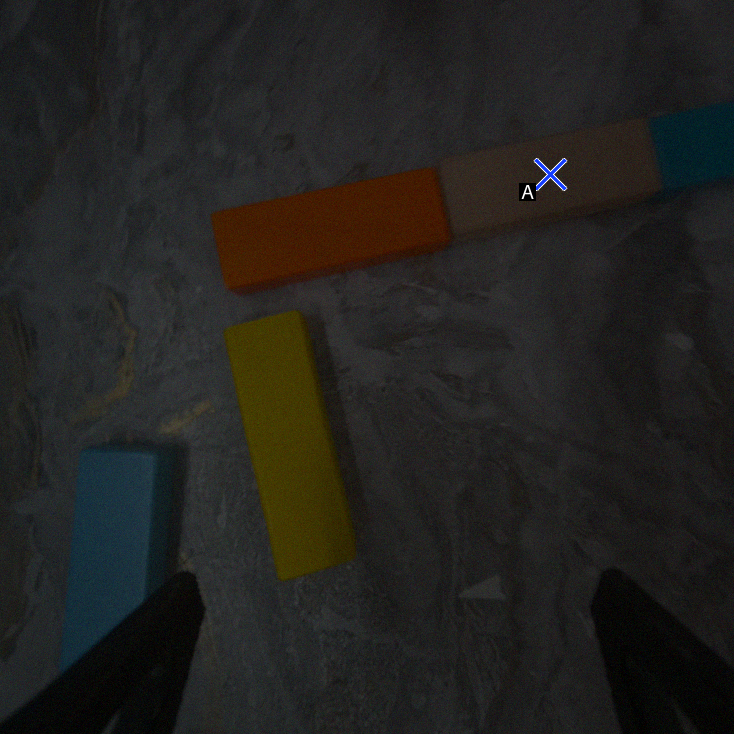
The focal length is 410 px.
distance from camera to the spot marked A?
approximately 16.4 cm
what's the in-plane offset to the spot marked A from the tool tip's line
5.8 cm to the right; 7.7 cm up
